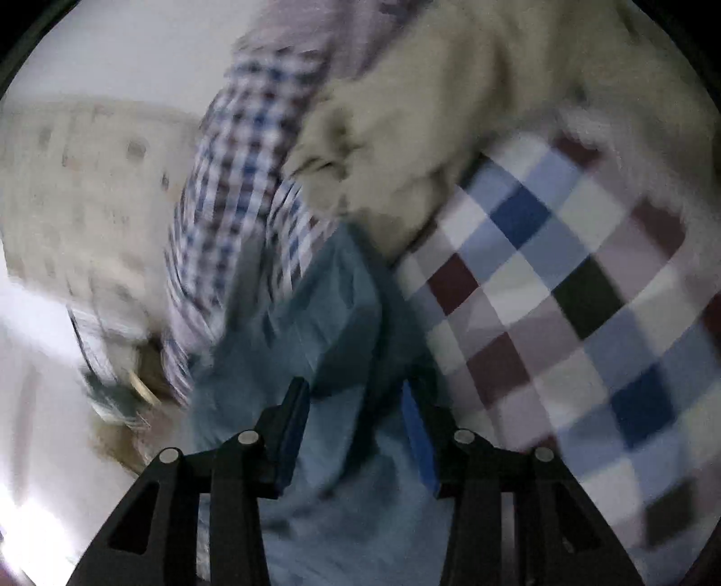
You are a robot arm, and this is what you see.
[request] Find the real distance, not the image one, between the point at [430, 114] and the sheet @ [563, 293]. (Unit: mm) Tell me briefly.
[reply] The straight-line distance between the point at [430, 114] and the sheet @ [563, 293] is 98 millimetres.
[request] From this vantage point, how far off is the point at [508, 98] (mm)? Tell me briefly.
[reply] From where the picture was taken, the point at [508, 98] is about 80 millimetres away.
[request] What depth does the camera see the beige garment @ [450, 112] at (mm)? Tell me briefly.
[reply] The beige garment @ [450, 112] is at a depth of 95 millimetres.
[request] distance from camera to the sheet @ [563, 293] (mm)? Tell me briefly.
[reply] The range from the camera to the sheet @ [563, 293] is 87 millimetres.
